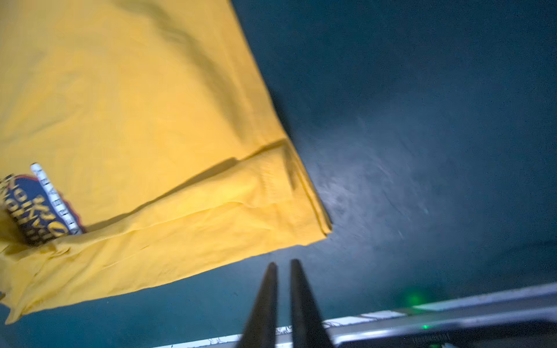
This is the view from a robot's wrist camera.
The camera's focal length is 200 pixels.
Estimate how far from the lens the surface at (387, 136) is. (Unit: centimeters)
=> 15.2 cm or so.
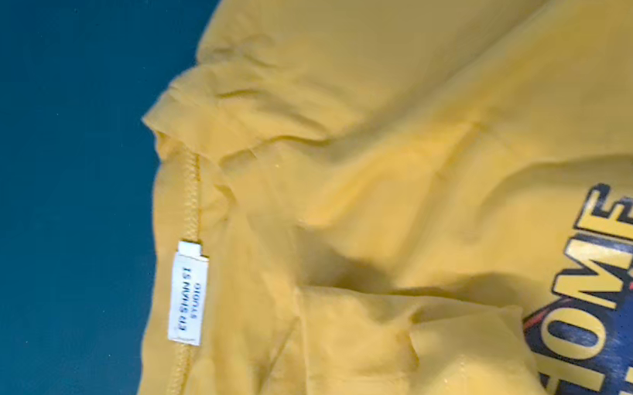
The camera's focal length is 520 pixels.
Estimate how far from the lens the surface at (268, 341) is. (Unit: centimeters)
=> 23.5 cm or so.
